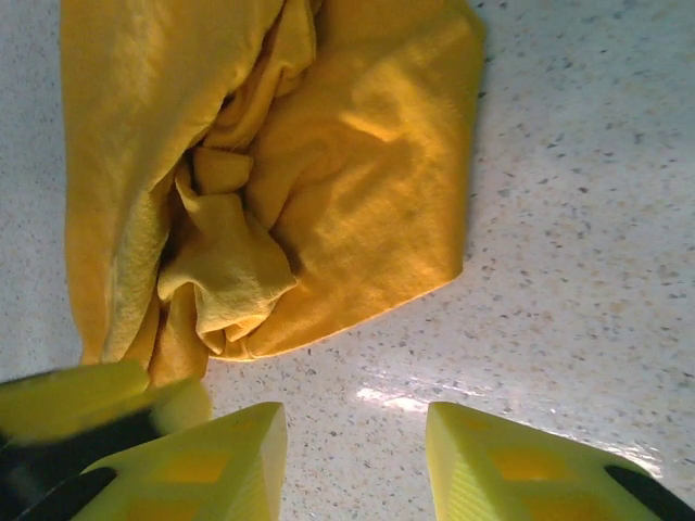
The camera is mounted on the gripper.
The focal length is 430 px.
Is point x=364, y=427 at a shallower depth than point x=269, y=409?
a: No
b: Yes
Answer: a
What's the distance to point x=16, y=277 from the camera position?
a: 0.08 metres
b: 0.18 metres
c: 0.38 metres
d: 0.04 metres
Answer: c
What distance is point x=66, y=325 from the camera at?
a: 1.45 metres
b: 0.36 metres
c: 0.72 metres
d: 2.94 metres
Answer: b
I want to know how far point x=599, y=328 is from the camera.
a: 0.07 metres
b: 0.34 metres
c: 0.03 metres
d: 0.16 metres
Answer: d
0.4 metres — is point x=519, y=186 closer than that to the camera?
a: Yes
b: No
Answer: a
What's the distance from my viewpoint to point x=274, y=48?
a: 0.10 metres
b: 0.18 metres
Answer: b
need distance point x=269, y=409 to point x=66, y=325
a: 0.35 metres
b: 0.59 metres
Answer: a
